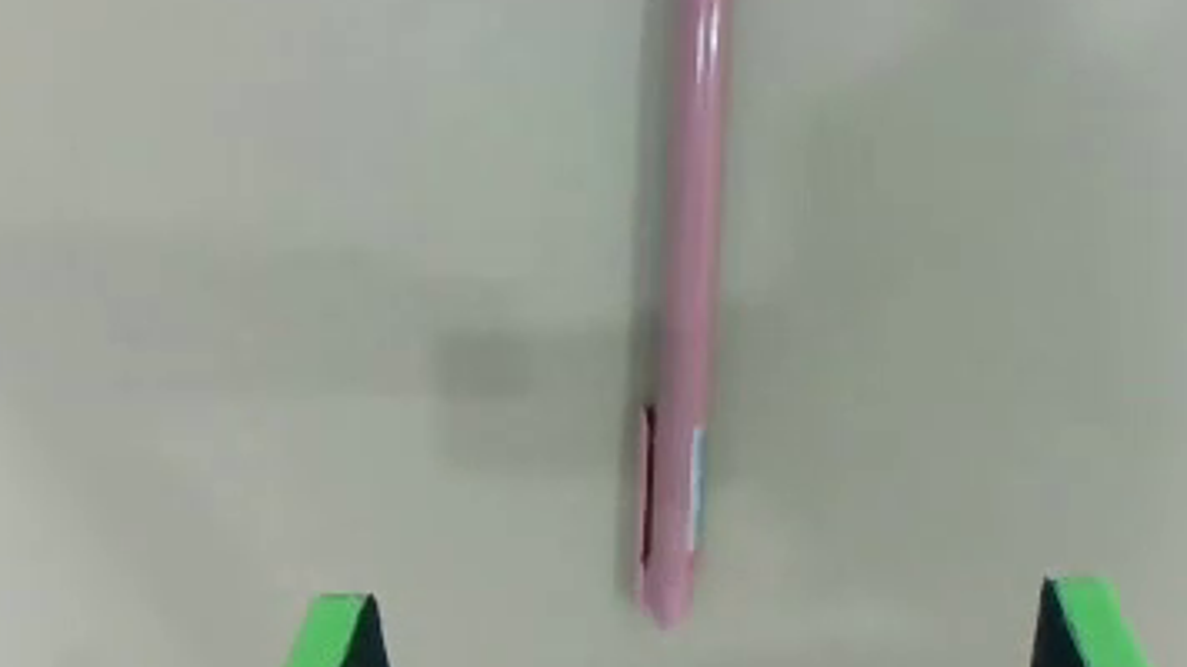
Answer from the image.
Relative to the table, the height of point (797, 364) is 0 centimetres.
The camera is 21 centimetres above the table.
